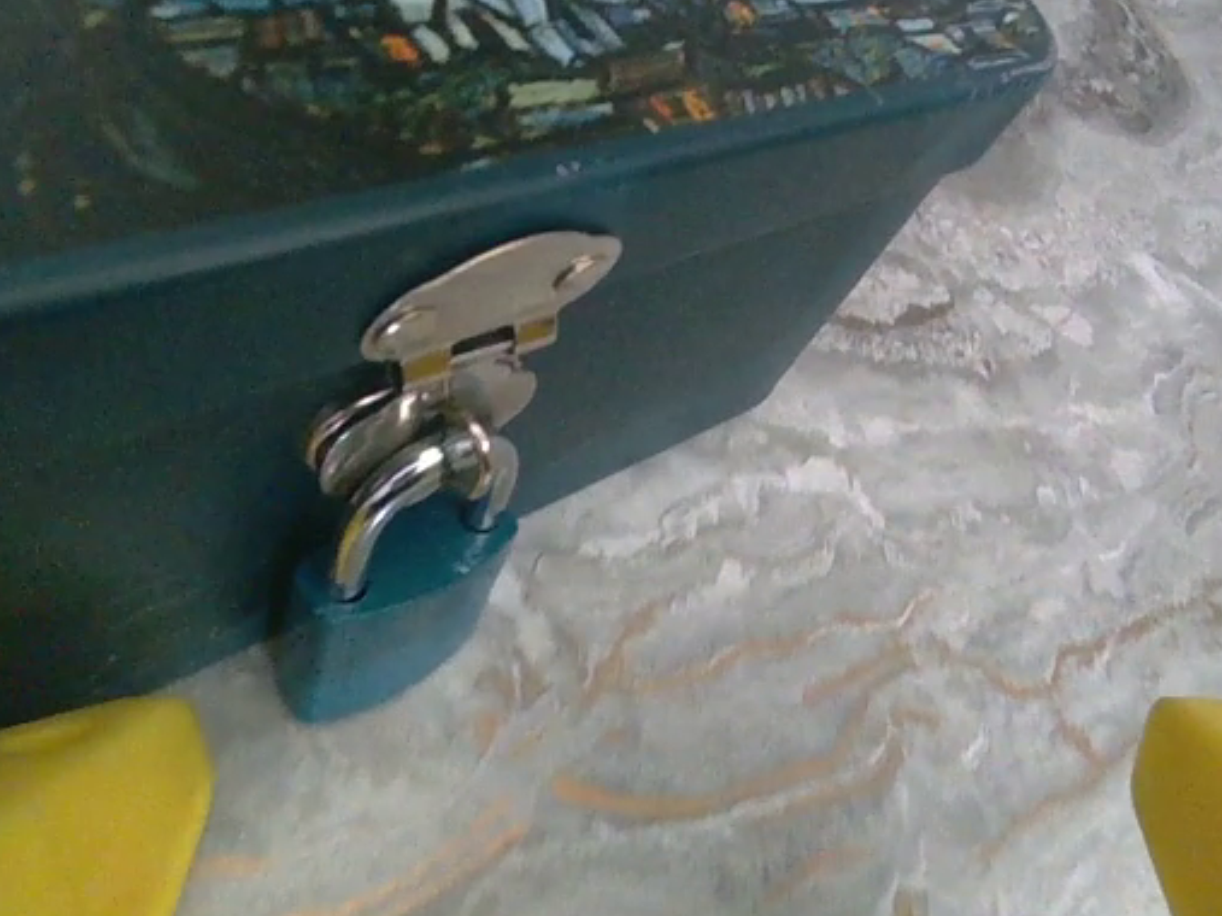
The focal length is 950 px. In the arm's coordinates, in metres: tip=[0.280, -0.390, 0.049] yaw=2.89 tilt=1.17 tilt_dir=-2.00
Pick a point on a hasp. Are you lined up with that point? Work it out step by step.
Hasp: at (495, 295)
Spot straight below the gripper: (573, 829)
Offset right in the image ≈ -0.028 m
Offset up in the image ≈ 0.022 m
Image right, in the arm's axes = (cos(yaw), sin(yaw)) = (cos(2.89), sin(2.89)) = (-0.969, 0.249)
Image up, in the arm's axes = (-sin(yaw), cos(yaw)) = (-0.249, -0.969)
Move = offset right · image right + offset up · image up = -0.028 · (-0.969, 0.249) + 0.022 · (-0.249, -0.969) = (0.022, -0.028) m
Goal = tip + move = (0.280, -0.390) + (0.022, -0.028) = (0.302, -0.418) m
Length of the move = √(0.022² + (-0.028)²) = 0.036 m
Lined up (within 0.02 m)? 0.036 ≥ 0.02, so no
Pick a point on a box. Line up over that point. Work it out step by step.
Box: at (596, 179)
Spot straight below the gripper: (573, 829)
Offset right in the image ≈ -0.024 m, ignoring height (the point only appears right of the landing spot because of the viewpoint)
Offset up in the image ≈ 0.026 m
Image right, in the arm's axes = (cos(yaw), sin(yaw)) = (cos(2.89), sin(2.89)) = (-0.969, 0.249)
Image up, in the arm's axes = (-sin(yaw), cos(yaw)) = (-0.249, -0.969)
Move = offset right · image right + offset up · image up = -0.024 · (-0.969, 0.249) + 0.026 · (-0.249, -0.969) = (0.017, -0.031) m
Goal = tip + move = (0.280, -0.390) + (0.017, -0.031) = (0.297, -0.421) m
Length of the move = √(0.017² + (-0.031)²) = 0.035 m
Lined up to begin with (within 0.02 m)? 0.035 ≥ 0.02, so no
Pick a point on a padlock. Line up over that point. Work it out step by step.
Padlock: at (389, 611)
Spot straight below the gripper: (573, 829)
Offset right in the image ≈ -0.029 m
Offset up in the image ≈ 0.011 m
Image right, in the arm's axes = (cos(yaw), sin(yaw)) = (cos(2.89), sin(2.89)) = (-0.969, 0.249)
Image up, in the arm's axes = (-sin(yaw), cos(yaw)) = (-0.249, -0.969)
Move = offset right · image right + offset up · image up = -0.029 · (-0.969, 0.249) + 0.011 · (-0.249, -0.969) = (0.025, -0.018) m
Goal = tip + move = (0.280, -0.390) + (0.025, -0.018) = (0.305, -0.408) m
Length of the move = √(0.025² + (-0.018)²) = 0.031 m
Lined up to begin with (within 0.02 m)? 0.031 ≥ 0.02, so no
